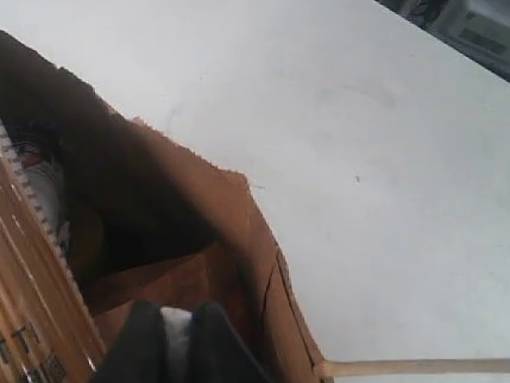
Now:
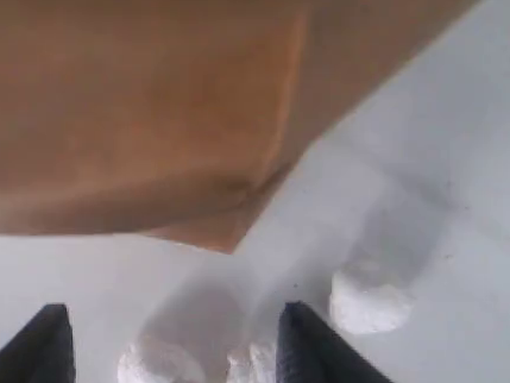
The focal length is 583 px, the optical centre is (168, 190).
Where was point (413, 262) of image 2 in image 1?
out of view
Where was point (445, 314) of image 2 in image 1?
out of view
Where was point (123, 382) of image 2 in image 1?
out of view
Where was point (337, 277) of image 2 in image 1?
out of view
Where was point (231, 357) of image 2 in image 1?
out of view
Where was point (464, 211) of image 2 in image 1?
out of view
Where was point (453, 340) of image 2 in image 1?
out of view
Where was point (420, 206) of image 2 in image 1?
out of view
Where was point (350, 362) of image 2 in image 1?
on the gripper
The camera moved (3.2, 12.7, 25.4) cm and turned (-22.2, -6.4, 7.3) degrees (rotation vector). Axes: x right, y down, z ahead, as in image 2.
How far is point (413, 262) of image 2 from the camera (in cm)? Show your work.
Match in image 1: out of view, so can't triangulate
Estimated depth ≈ 15.9 cm
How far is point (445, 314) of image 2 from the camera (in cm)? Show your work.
Match in image 1: out of view, so can't triangulate
Estimated depth ≈ 15.6 cm
